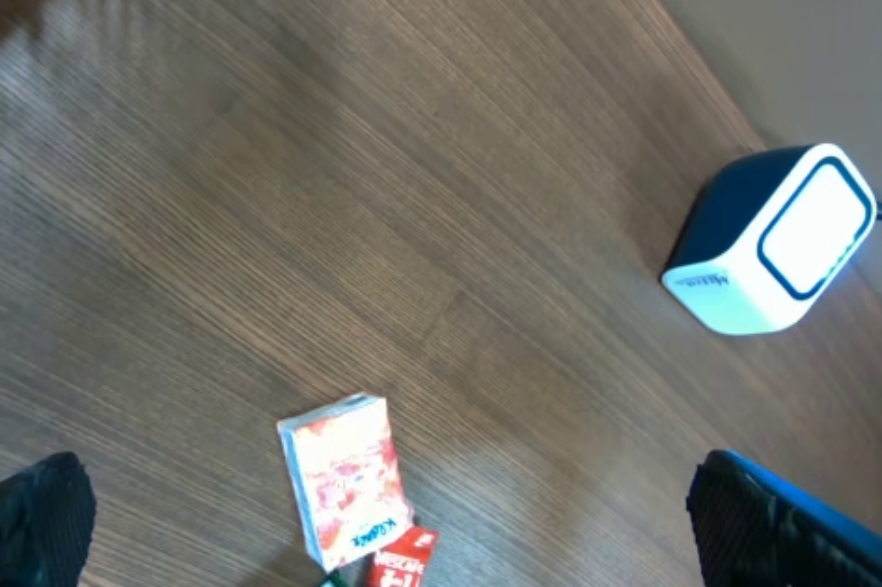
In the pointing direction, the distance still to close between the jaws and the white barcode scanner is 11.7 in.
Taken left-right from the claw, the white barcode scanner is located 10.0 in right.
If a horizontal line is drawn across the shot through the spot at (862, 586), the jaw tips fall above it.
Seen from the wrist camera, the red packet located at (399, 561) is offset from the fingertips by 0.1 in right.
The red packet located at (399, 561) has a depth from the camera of 13.1 in.
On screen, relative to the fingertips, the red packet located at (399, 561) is lower.
